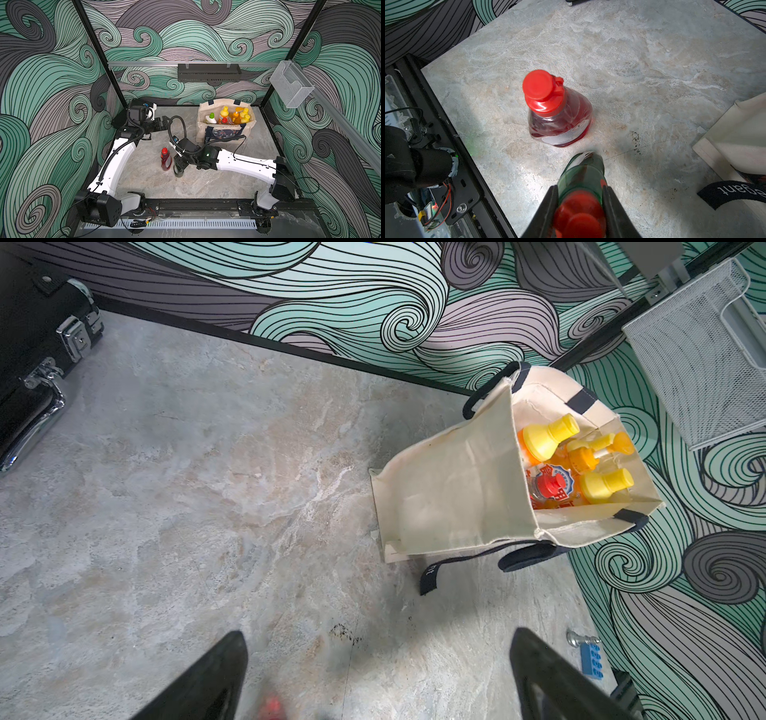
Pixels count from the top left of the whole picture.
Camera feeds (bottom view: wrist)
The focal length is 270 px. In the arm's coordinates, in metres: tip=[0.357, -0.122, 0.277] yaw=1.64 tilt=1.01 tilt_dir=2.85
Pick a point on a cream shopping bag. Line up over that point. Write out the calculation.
Cream shopping bag: pixel (455, 489)
Spot straight below the gripper: (262, 628)
Gap right in the picture ≈ 0.160 m
Gap up in the picture ≈ 0.132 m
Picture right, in the arm's axes = (cos(yaw), sin(yaw)) = (cos(1.64), sin(1.64)) = (-0.069, 0.998)
Picture up, in the arm's axes = (-sin(yaw), cos(yaw)) = (-0.998, -0.069)
Move = gap right × picture right + gap up × picture up = 0.160 × (-0.069, 0.998) + 0.132 × (-0.998, -0.069) = (-0.143, 0.151) m
Target = tip + move = (0.357, -0.122) + (-0.143, 0.151) = (0.214, 0.029) m
Distance to move = √((-0.143)² + 0.151²) = 0.208 m
Lined up before the move (within 0.02 m)? 0.208 ≥ 0.02, so no
